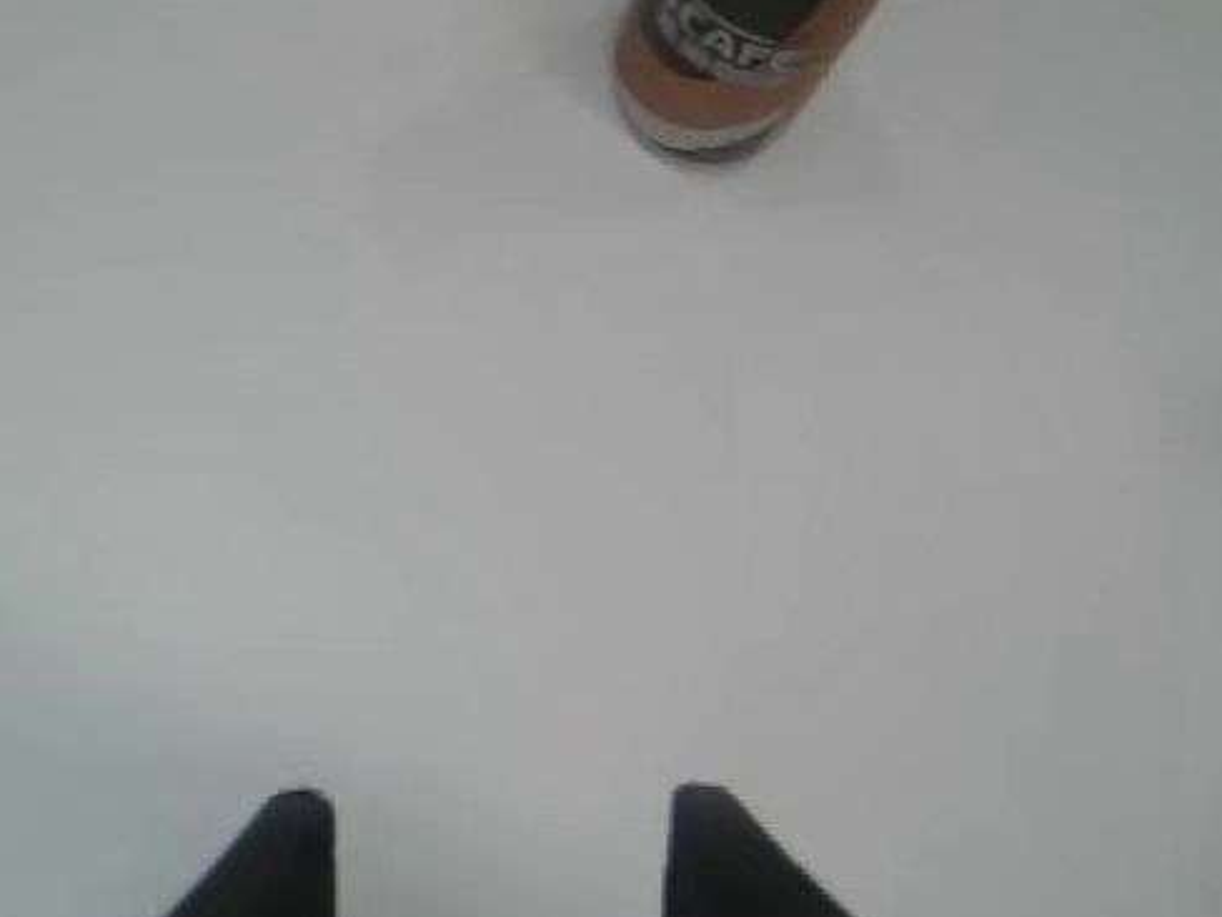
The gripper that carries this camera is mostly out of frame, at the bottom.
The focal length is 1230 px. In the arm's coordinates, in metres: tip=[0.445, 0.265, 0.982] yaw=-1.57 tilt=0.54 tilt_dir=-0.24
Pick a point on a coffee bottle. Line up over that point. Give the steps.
Coffee bottle: at (719, 68)
Going straight down, the gripper lands at: (375, 790)
Gap right in the picture: about 0.082 m
Gap up in the picture: about 0.189 m
Picture right, in the arm's axes = (cos(yaw), sin(yaw)) = (cos(-1.57), sin(-1.57)) = (0.001, -1.000)
Picture up, in the arm's axes = (-sin(yaw), cos(yaw)) = (1.000, 0.001)
Move = gap right * picture right + gap up * picture up = 0.082 * (0.001, -1.000) + 0.189 * (1.000, 0.001) = (0.189, -0.082) m
Goal = tip + move = (0.445, 0.265) + (0.189, -0.082) = (0.634, 0.183) m
Length of the move = sqrt(0.189^2 + (-0.082)^2) = 0.206 m
Already lined up (within 0.02 m)? 0.206 >= 0.02, so no
